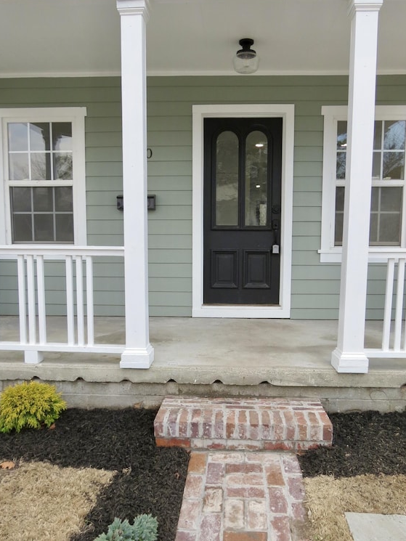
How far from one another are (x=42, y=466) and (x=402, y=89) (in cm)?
424

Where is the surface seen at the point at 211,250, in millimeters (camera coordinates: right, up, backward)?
(90, 197, -4118)

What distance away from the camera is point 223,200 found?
4.06 metres

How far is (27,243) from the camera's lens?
165 inches

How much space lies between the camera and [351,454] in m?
2.20

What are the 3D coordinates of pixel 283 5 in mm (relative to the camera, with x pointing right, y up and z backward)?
(540, 1768, -2730)

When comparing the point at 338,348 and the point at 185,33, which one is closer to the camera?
the point at 338,348

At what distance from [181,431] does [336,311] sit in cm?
232

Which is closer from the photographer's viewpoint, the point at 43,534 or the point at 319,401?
the point at 43,534

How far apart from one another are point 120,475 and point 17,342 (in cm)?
142

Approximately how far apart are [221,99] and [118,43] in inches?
41.5

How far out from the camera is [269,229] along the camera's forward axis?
13.2ft

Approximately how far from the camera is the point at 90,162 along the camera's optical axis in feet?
13.3

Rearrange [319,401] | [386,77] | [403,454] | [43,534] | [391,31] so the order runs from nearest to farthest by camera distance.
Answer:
[43,534]
[403,454]
[319,401]
[391,31]
[386,77]

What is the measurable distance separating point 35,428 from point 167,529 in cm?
118

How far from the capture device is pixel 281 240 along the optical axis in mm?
4009

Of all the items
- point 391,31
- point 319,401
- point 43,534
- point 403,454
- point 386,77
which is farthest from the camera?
point 386,77

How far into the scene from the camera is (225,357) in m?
2.82

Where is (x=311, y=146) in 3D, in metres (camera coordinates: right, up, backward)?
(1.05, 1.19, -3.90)

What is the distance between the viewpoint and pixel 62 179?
415 centimetres

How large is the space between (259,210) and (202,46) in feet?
5.01

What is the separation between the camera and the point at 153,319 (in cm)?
402

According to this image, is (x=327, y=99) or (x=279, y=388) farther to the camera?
(x=327, y=99)
